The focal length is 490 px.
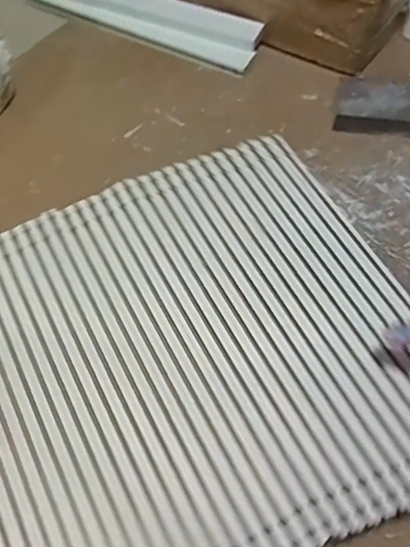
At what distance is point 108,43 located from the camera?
30.32 inches

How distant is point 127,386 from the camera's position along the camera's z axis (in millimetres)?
451

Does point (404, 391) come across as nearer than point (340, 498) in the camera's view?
No

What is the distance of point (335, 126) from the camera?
670 mm

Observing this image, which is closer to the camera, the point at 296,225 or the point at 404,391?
the point at 404,391

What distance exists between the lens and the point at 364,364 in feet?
1.514

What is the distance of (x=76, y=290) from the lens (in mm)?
509

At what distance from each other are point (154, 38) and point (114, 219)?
13.46 inches

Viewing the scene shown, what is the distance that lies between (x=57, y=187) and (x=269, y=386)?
1.233 feet

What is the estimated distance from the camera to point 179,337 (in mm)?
481

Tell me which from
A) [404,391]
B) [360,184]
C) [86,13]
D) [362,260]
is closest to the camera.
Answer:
[404,391]

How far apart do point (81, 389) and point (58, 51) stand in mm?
544

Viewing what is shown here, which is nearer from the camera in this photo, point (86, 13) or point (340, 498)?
point (340, 498)

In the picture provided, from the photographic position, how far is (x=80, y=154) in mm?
652

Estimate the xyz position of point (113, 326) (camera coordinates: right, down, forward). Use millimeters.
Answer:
(-92, 56, 485)

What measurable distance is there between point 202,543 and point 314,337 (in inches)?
8.52

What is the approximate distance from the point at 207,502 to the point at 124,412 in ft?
0.363

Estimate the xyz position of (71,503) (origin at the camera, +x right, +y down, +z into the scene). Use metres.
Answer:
(-0.116, 0.201, 0.396)

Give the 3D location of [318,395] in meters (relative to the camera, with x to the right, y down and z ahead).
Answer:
(0.105, 0.116, 0.447)

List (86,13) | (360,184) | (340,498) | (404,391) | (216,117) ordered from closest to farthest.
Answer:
(340,498), (404,391), (360,184), (216,117), (86,13)

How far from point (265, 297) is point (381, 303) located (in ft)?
0.374

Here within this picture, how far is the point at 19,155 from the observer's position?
66.2 centimetres

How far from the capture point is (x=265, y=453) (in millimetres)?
417
